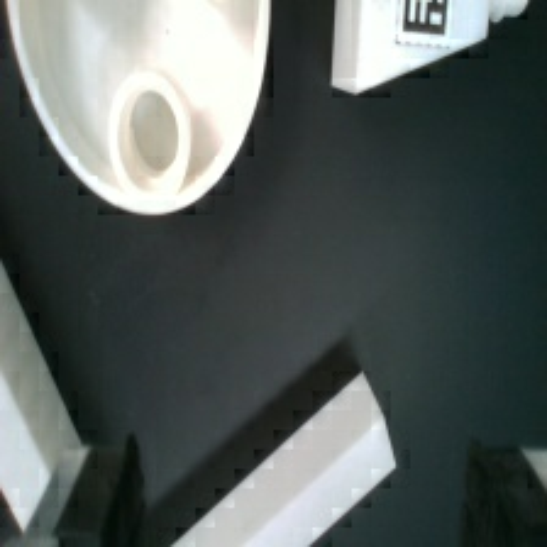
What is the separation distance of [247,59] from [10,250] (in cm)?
12.9

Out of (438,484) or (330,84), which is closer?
(330,84)

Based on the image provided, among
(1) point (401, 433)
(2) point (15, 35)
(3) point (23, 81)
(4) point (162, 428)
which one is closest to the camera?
(2) point (15, 35)

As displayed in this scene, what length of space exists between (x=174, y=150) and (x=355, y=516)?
172 mm

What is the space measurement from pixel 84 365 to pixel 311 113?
5.57 inches

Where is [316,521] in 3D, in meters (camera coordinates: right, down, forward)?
(0.021, 0.077, 0.210)

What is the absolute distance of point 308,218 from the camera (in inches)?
8.33

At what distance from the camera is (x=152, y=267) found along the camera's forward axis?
7.97 inches

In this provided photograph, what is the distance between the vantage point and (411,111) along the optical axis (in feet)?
0.692

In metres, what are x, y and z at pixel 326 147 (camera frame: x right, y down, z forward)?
(0.026, -0.037, 0.206)

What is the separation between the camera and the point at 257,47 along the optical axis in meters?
0.160

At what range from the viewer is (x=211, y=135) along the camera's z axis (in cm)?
18.4

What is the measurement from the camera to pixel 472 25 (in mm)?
171

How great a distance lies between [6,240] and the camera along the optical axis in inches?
7.49

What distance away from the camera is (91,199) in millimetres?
192

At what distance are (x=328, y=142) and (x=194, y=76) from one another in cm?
7.2

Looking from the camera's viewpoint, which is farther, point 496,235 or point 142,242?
point 496,235
